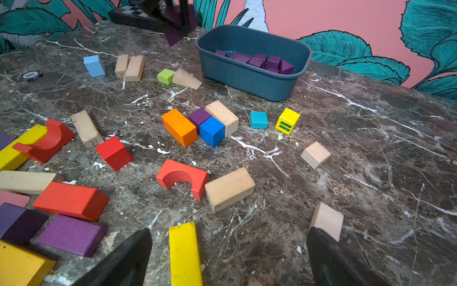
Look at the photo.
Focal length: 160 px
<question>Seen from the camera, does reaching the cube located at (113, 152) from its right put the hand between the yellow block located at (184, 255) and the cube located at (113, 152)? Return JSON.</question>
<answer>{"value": "yes"}</answer>
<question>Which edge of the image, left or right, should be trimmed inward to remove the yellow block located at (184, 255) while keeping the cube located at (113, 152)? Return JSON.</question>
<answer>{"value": "right"}</answer>
